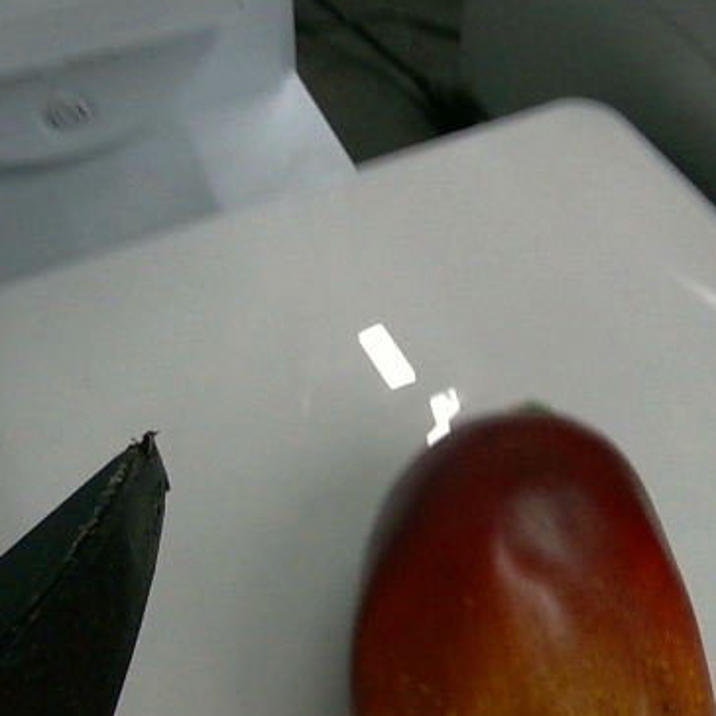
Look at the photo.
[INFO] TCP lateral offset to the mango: Right: 0.012 metres.
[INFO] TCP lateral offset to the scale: Left: 0.053 metres.
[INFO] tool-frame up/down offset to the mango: Down: 0.041 metres.
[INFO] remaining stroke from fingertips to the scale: 0.116 metres.
